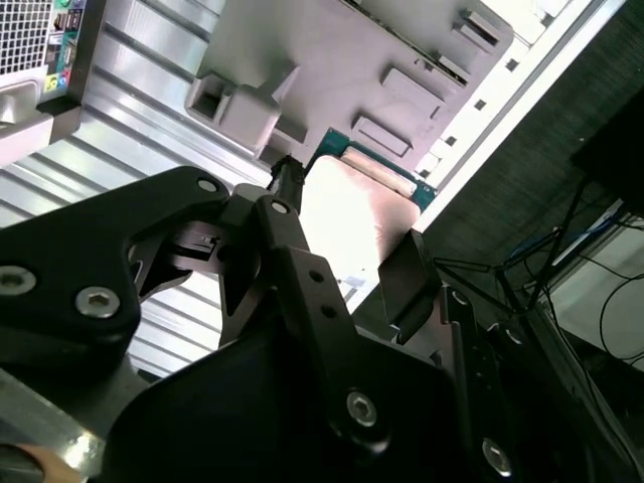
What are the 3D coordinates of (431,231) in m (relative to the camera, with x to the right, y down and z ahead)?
(0.375, -0.022, 1.356)

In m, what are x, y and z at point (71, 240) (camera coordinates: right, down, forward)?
(-0.045, 0.000, 0.072)

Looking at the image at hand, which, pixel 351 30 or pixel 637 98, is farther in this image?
pixel 637 98

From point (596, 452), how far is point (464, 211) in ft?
4.285

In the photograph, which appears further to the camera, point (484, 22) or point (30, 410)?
point (484, 22)

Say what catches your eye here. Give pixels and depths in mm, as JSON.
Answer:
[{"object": "cpu", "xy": [352, 201], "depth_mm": 145}]

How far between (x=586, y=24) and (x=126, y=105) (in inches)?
16.00

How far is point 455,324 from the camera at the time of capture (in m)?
0.103

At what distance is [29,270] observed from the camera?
6.3 centimetres

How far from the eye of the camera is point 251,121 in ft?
0.760

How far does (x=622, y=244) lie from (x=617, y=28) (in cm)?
60.3

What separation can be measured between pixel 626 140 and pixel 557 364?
656 millimetres

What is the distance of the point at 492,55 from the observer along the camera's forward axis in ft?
1.075

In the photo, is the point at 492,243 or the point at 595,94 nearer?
the point at 595,94

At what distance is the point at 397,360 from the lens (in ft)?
0.287

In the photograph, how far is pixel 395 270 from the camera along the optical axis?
5.93 inches

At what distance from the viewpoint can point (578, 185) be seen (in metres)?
1.246

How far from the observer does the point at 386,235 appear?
0.500ft
